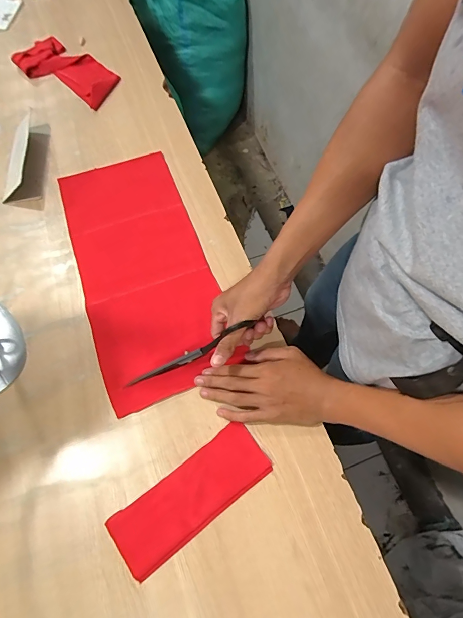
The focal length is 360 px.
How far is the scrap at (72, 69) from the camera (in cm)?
87.6
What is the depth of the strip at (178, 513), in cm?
47.5
